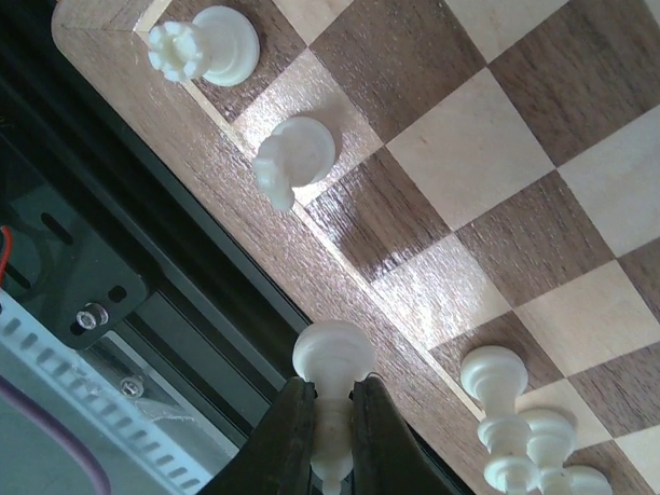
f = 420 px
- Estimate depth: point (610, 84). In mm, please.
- 93 millimeters or so.
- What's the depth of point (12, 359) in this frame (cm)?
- The camera is 23.2 centimeters from point (12, 359).
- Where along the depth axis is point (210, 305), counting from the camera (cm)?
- Point (210, 305) sits about 18.4 centimeters away.
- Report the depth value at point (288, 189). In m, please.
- Approximately 0.093 meters.
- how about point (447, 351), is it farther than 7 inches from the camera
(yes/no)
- No.
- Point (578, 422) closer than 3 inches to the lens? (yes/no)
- No.
